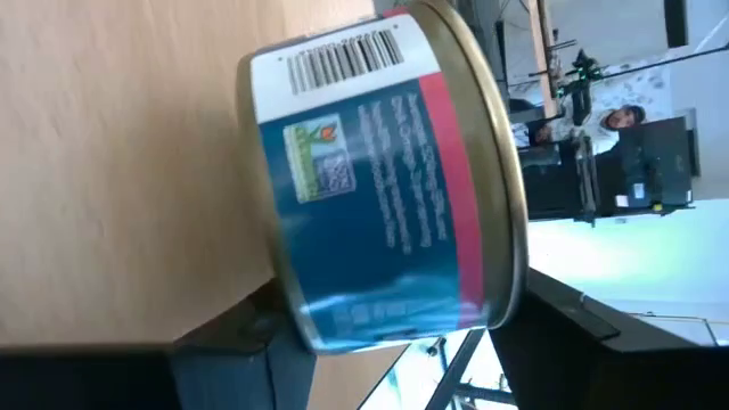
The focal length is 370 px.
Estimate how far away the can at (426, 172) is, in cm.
6.7
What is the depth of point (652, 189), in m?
2.048
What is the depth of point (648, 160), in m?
2.033
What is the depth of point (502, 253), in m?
0.069
